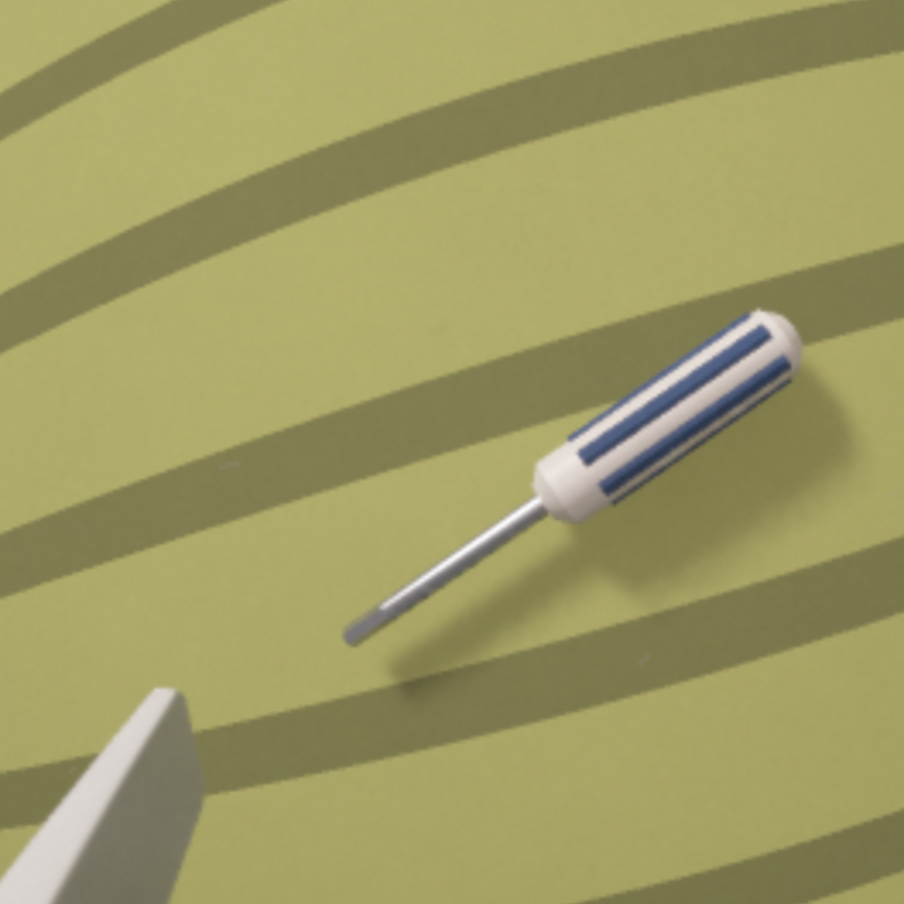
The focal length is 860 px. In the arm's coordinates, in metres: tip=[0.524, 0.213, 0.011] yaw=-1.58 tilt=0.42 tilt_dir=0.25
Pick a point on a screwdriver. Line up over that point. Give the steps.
Screwdriver: pixel (624, 446)
Where the gripper would land: (592, 640)
Error right in the image ≈ 0.004 m
Error up in the image ≈ 0.037 m
Image right, in the arm's axes = (cos(yaw), sin(yaw)) = (cos(-1.58), sin(-1.58)) = (-0.009, -1.000)
Image up, in the arm's axes = (-sin(yaw), cos(yaw)) = (1.000, -0.009)
Move = error right × image right + error up × image up = 0.004 × (-0.009, -1.000) + 0.037 × (1.000, -0.009) = (0.037, -0.004) m
Target = tip + move = (0.524, 0.213) + (0.037, -0.004) = (0.561, 0.209) m
Length of the move = √(0.037² + (-0.004)²) = 0.037 m
Already lined up (within 0.02 m)? 0.037 ≥ 0.02, so no
